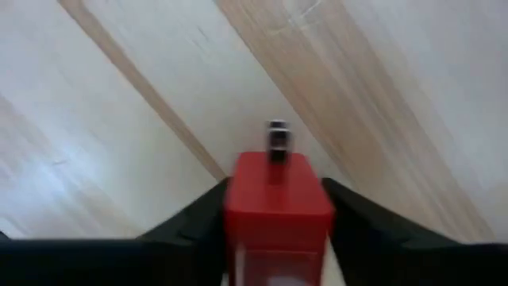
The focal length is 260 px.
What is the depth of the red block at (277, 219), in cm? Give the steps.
Physical span ≈ 2.8 cm
Opposite edges: (225, 219), (331, 219)
Apparent span = 331 - 225 = 106 px
Distance from the camera = focal length · physical span / apparent span = 260 · 2.8 / 106 = 6.9 cm
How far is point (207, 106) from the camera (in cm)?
9.3
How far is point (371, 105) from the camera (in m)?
0.091
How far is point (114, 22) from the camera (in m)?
0.086
